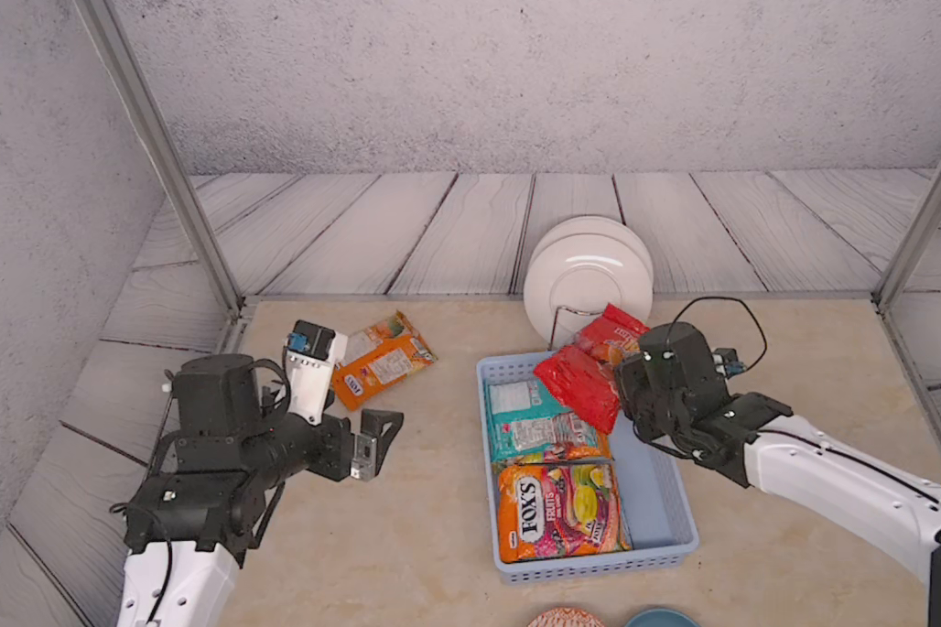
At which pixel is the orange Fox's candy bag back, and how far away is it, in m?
(381, 353), 1.130 m
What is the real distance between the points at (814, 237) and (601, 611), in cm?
72.1
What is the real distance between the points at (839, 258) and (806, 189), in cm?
18.0
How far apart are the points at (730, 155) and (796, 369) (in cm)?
36.3
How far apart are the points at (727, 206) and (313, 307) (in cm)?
73.0
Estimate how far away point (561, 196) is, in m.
1.10
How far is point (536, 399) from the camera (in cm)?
101.4
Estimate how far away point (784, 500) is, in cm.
60.2
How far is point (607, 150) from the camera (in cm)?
104.5
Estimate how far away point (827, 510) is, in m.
0.56
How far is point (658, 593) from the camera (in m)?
0.90
